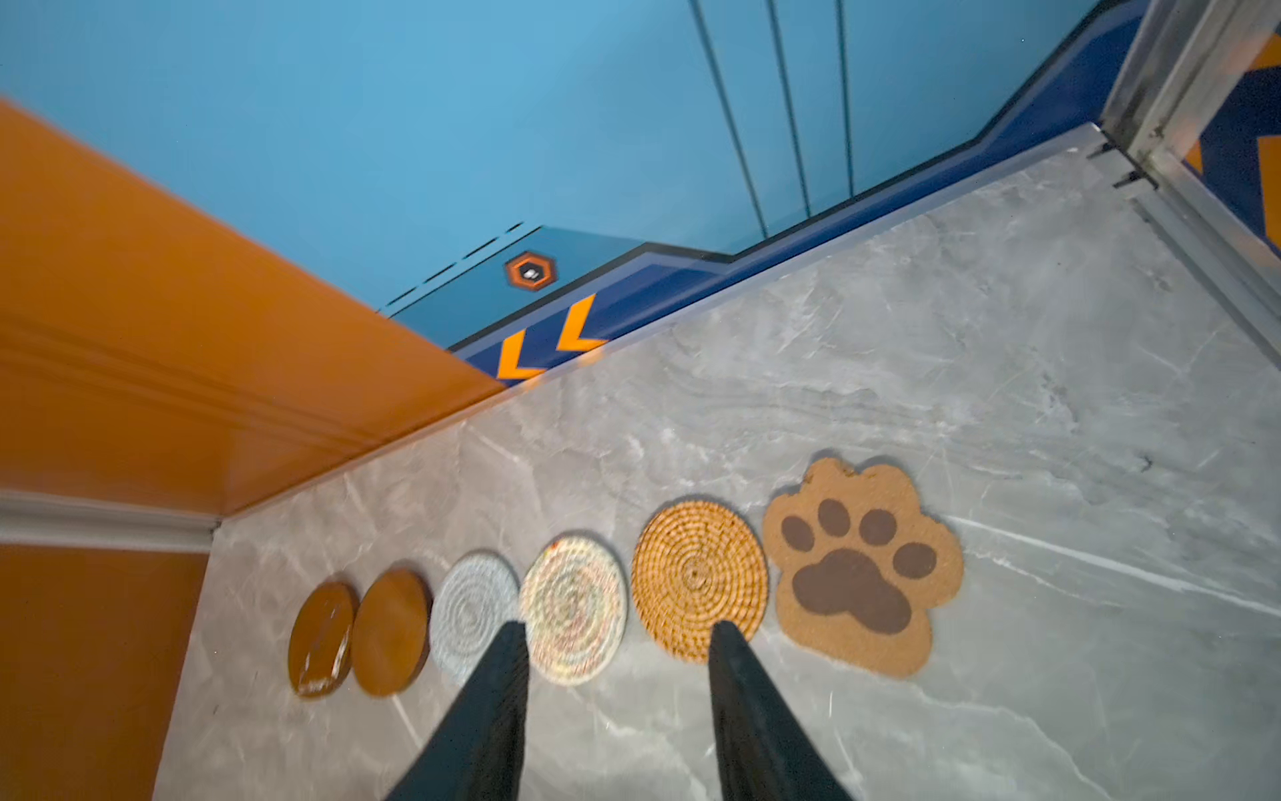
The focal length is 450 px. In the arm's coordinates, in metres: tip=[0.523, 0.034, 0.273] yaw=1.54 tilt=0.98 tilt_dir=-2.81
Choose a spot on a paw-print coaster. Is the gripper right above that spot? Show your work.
Paw-print coaster: at (869, 560)
Going straight down, the gripper lands at: (797, 615)
Offset right in the image ≈ 0.050 m
Offset up in the image ≈ 0.031 m
Image right, in the arm's axes = (cos(yaw), sin(yaw)) = (cos(1.54), sin(1.54)) = (0.031, 1.000)
Image up, in the arm's axes = (-sin(yaw), cos(yaw)) = (-1.000, 0.031)
Move = offset right × image right + offset up × image up = 0.050 × (0.031, 1.000) + 0.031 × (-1.000, 0.031) = (-0.029, 0.051) m
New position = tip + move = (0.523, 0.034) + (-0.029, 0.051) = (0.494, 0.085) m
Length of the move = √((-0.029)² + 0.051²) = 0.059 m
Lined up (within 0.02 m)? 0.059 ≥ 0.02, so no
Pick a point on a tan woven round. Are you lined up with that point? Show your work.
Tan woven round: at (700, 577)
Going straight down, the gripper lands at: (797, 615)
Offset right in the image ≈ -0.066 m
Offset up in the image ≈ 0.024 m
Image right, in the arm's axes = (cos(yaw), sin(yaw)) = (cos(1.54), sin(1.54)) = (0.031, 1.000)
Image up, in the arm's axes = (-sin(yaw), cos(yaw)) = (-1.000, 0.031)
Move = offset right × image right + offset up × image up = -0.066 × (0.031, 1.000) + 0.024 × (-1.000, 0.031) = (-0.026, -0.065) m
New position = tip + move = (0.523, 0.034) + (-0.026, -0.065) = (0.497, -0.031) m
Length of the move = √((-0.026)² + (-0.065)²) = 0.070 m
Lined up (within 0.02 m)? 0.070 ≥ 0.02, so no
